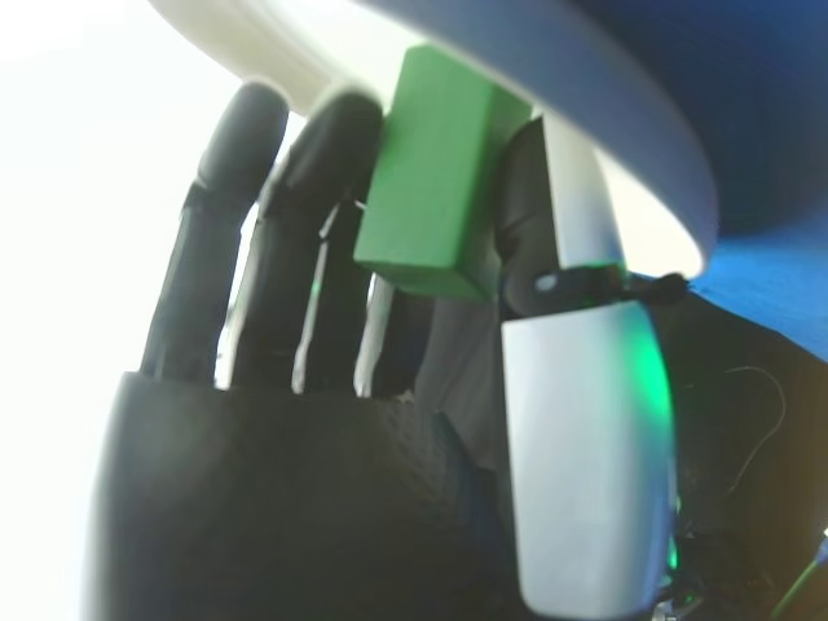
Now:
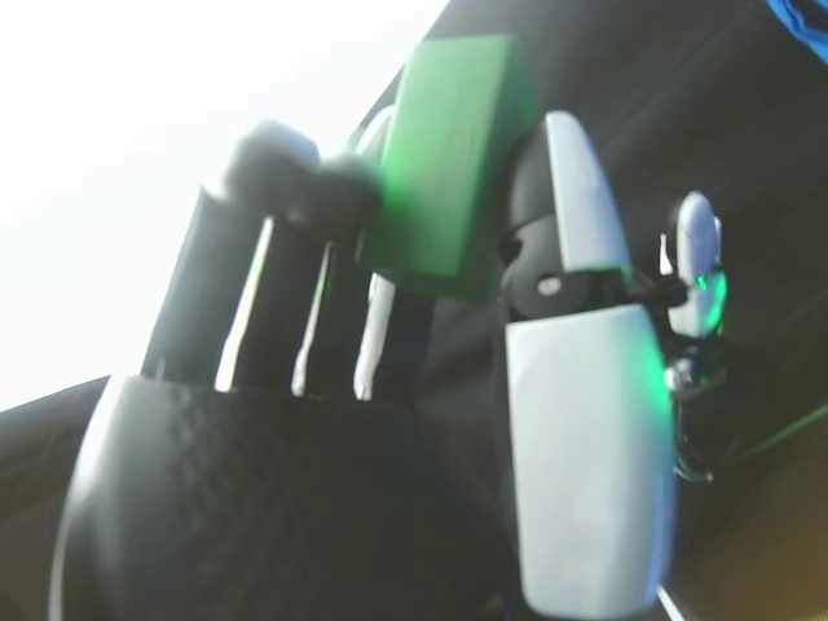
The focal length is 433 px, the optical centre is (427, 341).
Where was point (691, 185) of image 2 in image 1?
hidden
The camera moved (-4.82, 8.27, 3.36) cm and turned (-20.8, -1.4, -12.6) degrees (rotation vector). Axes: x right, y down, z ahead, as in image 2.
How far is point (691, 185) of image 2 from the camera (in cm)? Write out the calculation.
Match in image 1: hidden, so can't triangulate
Depth by eye ≈ 60.7 cm
